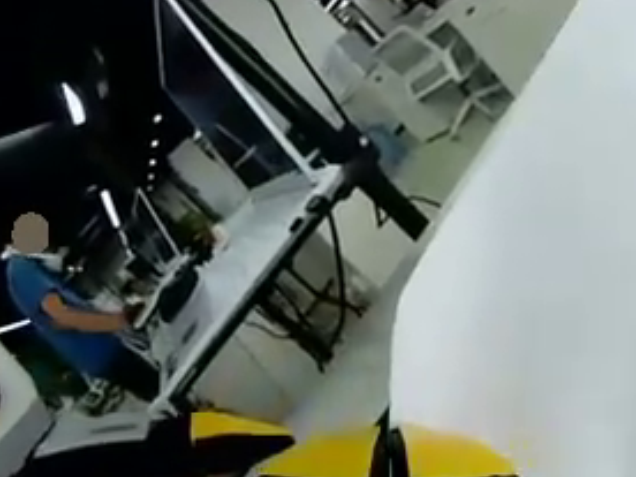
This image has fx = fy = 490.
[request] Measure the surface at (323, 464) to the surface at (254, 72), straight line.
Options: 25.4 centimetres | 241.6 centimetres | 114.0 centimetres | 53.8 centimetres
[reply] 53.8 centimetres
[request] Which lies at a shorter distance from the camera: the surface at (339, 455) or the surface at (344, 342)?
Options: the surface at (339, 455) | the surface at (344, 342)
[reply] the surface at (339, 455)
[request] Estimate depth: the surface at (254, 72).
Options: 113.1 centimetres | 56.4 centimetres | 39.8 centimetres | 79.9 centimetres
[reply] 56.4 centimetres
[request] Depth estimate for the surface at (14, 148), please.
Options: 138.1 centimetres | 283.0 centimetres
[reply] 138.1 centimetres
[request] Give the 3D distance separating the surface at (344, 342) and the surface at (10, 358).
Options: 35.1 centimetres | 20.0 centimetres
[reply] 35.1 centimetres
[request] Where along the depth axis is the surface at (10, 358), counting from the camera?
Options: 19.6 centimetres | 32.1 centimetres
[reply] 19.6 centimetres
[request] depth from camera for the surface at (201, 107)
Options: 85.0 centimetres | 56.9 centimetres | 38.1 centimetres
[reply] 56.9 centimetres
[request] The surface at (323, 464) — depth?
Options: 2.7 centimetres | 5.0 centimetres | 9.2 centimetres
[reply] 9.2 centimetres
